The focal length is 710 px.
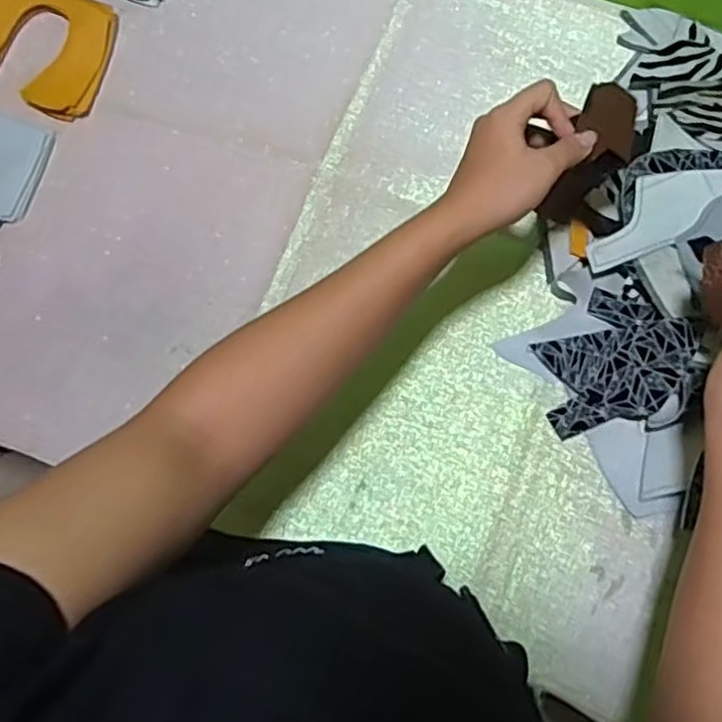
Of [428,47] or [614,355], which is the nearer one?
[614,355]

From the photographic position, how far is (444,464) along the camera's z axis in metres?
0.60

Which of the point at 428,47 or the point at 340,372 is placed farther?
the point at 428,47

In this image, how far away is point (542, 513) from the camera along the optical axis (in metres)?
0.59

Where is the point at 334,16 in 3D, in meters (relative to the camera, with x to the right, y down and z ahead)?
(-0.028, -0.357, 0.686)

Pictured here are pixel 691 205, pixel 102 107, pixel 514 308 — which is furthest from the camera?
pixel 102 107

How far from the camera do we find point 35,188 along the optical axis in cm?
68.9

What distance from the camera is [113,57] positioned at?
70.3 centimetres

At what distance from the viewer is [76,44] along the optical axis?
0.70 m

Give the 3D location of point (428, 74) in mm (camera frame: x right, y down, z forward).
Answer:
(68, -286, 666)

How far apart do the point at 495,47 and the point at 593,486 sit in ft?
1.39

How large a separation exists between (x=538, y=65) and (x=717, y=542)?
1.532ft

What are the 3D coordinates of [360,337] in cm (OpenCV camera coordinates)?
(0.1, -1.7, 42.0)

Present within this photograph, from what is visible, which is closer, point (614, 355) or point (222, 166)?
point (614, 355)

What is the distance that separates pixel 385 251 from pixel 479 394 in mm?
222

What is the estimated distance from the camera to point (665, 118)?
1.885ft

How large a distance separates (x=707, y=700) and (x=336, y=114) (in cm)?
53.7

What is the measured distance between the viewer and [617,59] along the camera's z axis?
643 mm

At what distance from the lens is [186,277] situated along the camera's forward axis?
0.65 m

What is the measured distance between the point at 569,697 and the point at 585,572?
0.08m

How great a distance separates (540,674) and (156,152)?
1.825 feet

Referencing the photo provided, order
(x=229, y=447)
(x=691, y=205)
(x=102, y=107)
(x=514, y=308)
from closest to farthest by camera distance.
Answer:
(x=229, y=447) < (x=691, y=205) < (x=514, y=308) < (x=102, y=107)

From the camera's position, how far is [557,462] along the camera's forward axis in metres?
0.59
